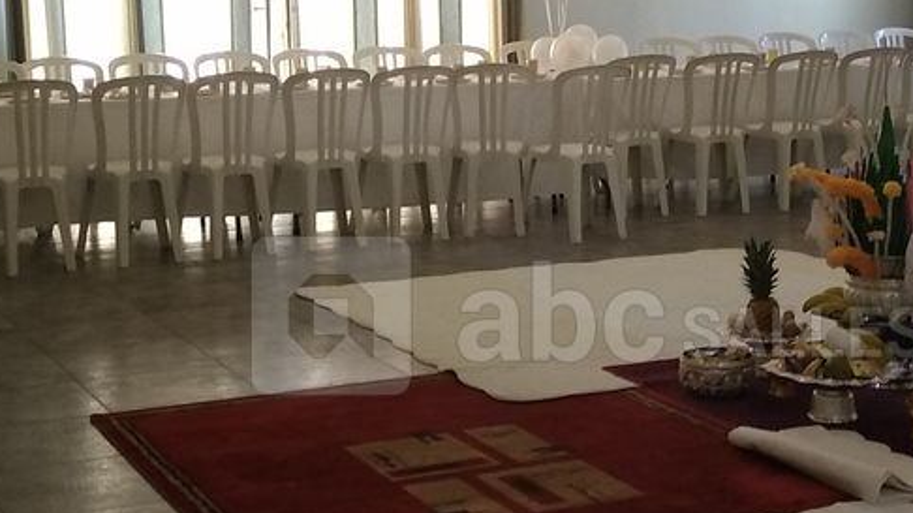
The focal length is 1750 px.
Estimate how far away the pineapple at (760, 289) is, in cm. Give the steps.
Edge pixels: (758, 239), (763, 339)
Actual size: about 29.9 cm
Apparent size = sqrt((763 - 758)^2 + (339 - 239)^2) = 100 px
Distance from the camera = focal length * actual size / apparent size = 1750 * 29.9 / 100 = 523.2 cm
